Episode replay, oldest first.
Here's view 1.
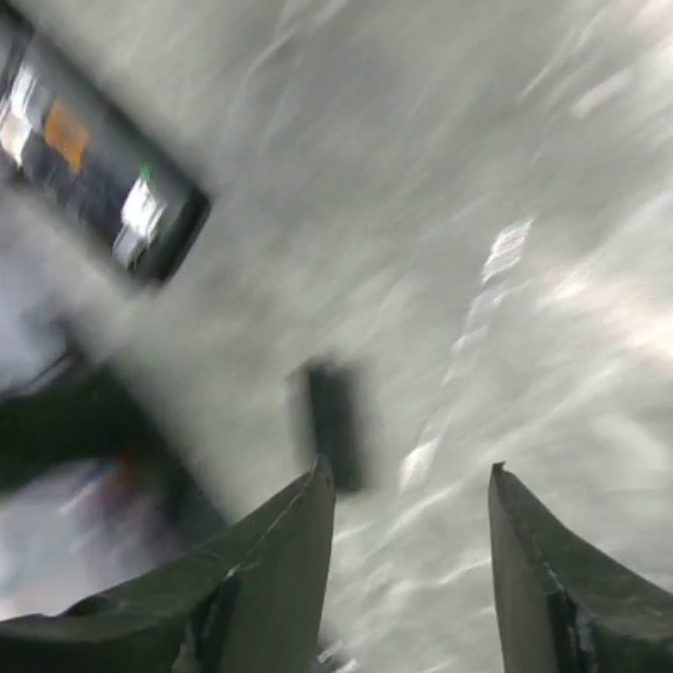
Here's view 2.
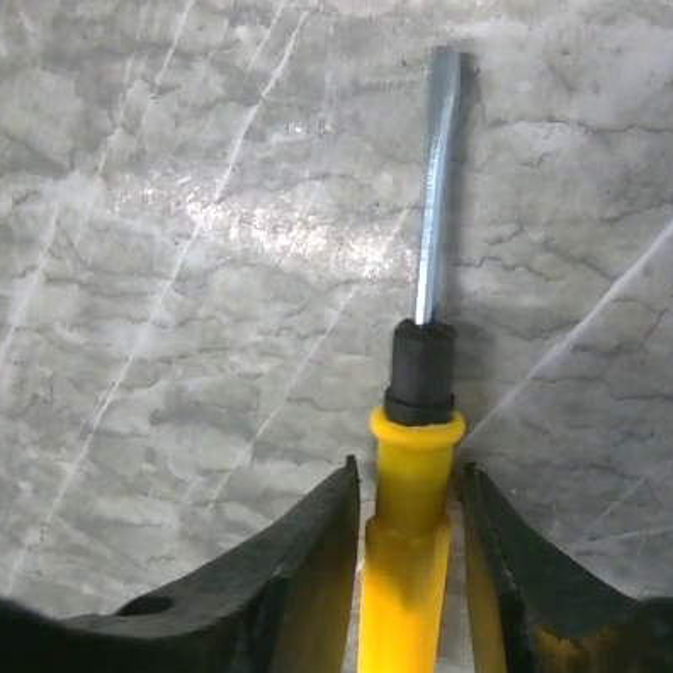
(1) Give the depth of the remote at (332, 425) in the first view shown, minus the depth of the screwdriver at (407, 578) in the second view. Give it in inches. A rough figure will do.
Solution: 5 in
